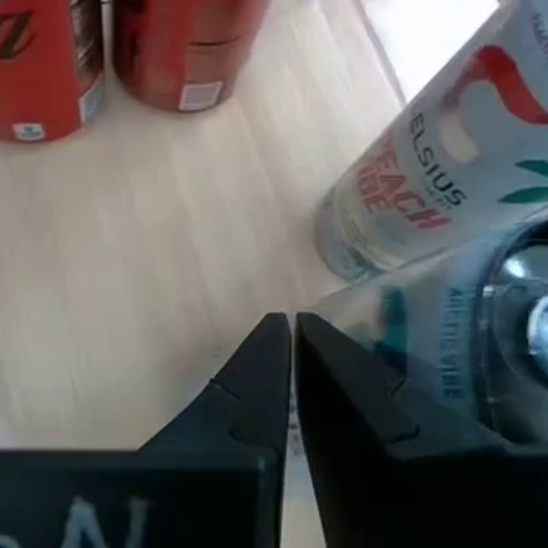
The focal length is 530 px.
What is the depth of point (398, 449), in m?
0.057
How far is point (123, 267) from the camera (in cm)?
22.8
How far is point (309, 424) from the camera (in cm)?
9.0
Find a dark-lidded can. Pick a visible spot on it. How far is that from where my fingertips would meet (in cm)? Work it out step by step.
Where the fingertips would meet: pixel (302, 340), depth ≈ 10.9 cm
Dark-lidded can: pixel (190, 13), depth ≈ 18.5 cm
Ahead = object depth - fingertip depth = 18.5 - 10.9 = 7.6 cm
Right of the fingertips ≈ -3.1 cm
Down from the fingertips ≈ -10.1 cm
Distance = sqrt(ahead^2 + right^2 + down^2) = sqrt(7.6^2 + (-3.1)^2 + (-10.1)^2) = 13.0 cm
